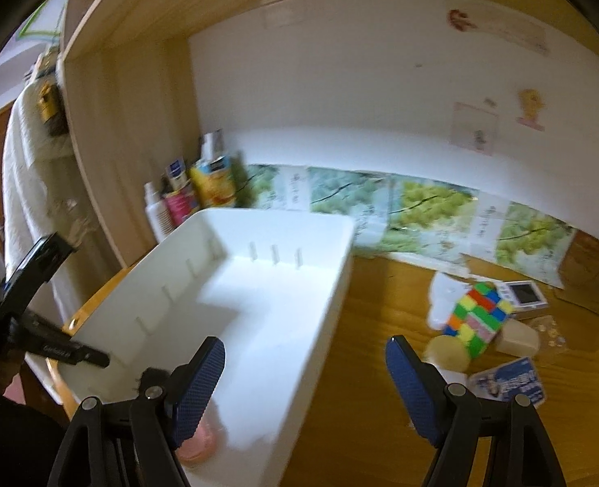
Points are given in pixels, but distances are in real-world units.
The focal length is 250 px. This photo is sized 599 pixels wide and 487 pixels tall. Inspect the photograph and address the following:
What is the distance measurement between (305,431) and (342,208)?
39.2 cm

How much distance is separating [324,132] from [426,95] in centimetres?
19.0

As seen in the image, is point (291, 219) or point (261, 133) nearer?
point (291, 219)

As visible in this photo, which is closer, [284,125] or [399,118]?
[399,118]

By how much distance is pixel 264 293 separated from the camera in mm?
335

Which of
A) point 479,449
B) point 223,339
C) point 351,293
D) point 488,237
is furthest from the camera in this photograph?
point 488,237

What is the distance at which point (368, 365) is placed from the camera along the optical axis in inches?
9.07

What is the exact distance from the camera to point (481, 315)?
0.651ft

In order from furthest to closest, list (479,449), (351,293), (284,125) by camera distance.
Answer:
(284,125)
(351,293)
(479,449)

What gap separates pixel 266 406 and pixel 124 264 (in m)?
0.42

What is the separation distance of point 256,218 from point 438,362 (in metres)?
0.29

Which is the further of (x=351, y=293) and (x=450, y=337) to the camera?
(x=351, y=293)

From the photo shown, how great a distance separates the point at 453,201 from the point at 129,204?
1.957ft

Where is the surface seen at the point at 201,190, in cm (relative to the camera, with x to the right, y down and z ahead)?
(-20.5, -11.5, 49.7)

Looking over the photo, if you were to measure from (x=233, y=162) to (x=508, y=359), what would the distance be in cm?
62.1

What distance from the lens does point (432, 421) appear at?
0.178ft

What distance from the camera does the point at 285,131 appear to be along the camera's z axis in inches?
17.77

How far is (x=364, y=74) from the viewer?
328mm

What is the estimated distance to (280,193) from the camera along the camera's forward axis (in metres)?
0.54

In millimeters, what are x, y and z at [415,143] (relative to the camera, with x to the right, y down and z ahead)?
(183, -165, 352)

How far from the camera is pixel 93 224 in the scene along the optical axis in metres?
0.39

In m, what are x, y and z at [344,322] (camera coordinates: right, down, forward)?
(0.053, 0.093, 0.282)

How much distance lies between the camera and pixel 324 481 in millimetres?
136
